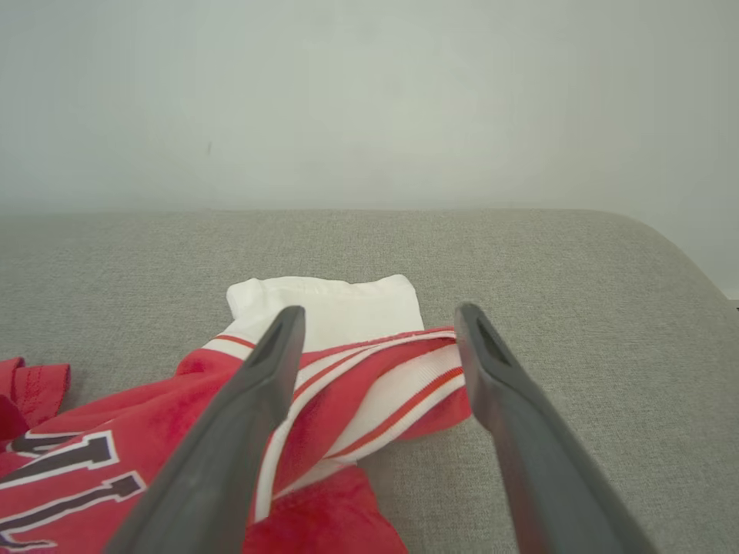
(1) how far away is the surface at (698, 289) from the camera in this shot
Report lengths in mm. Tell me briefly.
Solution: Around 290 mm.
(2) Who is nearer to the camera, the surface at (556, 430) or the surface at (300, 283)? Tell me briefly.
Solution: Going with the surface at (556, 430).
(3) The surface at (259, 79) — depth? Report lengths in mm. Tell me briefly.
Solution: Looks like 419 mm.
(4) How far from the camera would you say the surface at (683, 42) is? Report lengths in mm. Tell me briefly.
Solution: 378 mm, roughly.
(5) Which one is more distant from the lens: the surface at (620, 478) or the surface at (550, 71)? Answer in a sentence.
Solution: That would be the surface at (550, 71).
